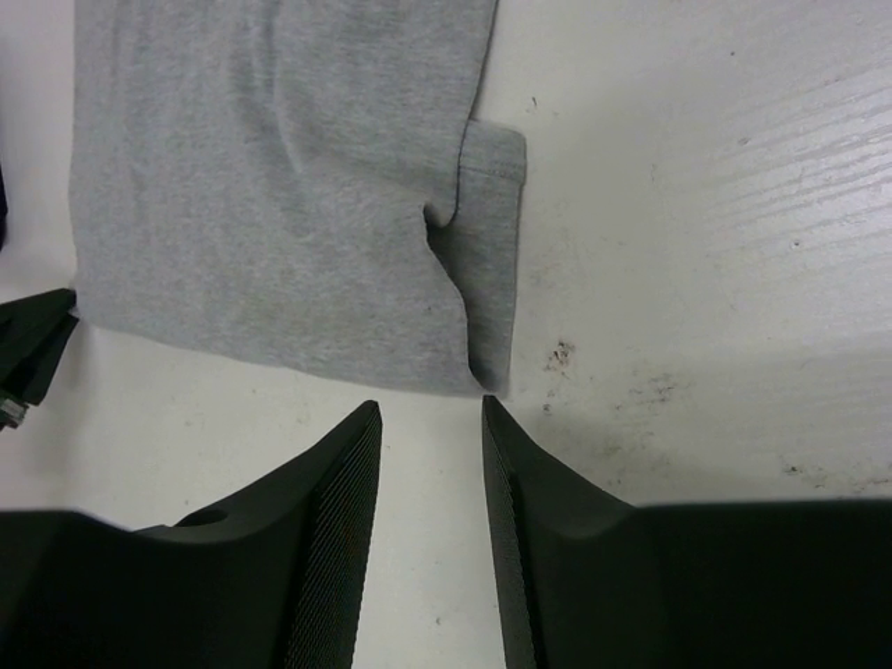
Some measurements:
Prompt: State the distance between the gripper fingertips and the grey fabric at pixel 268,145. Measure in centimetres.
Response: The gap is 17.6 cm.

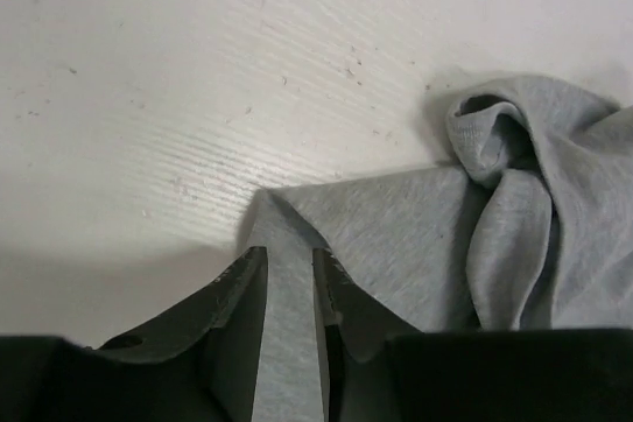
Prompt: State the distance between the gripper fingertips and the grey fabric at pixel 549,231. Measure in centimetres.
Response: The gap is 13.9 cm.

